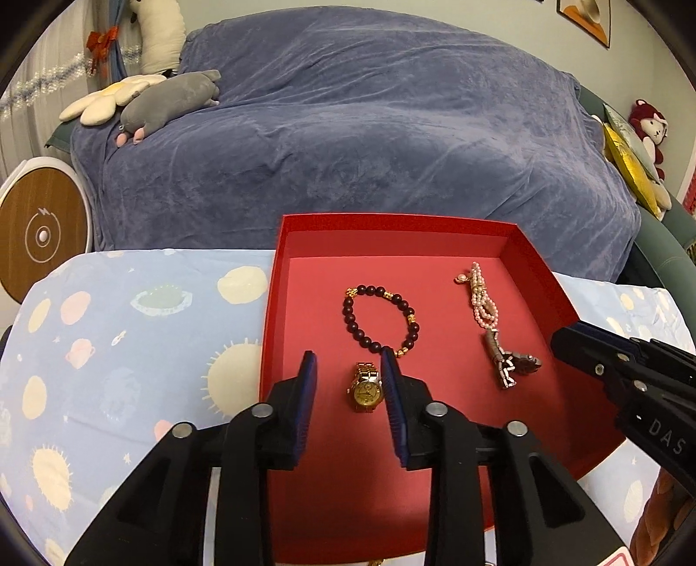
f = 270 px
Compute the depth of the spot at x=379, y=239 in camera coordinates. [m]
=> It's about 0.248 metres away.
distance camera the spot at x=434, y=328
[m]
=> I'd estimate 0.212 metres.
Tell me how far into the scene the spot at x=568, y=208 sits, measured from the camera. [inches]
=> The camera is 24.0 inches from the spot at x=568, y=208.
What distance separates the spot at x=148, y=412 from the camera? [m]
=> Somewhere near 0.144 metres.
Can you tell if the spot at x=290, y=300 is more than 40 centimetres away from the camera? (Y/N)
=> N
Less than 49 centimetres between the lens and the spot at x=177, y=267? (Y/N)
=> Y
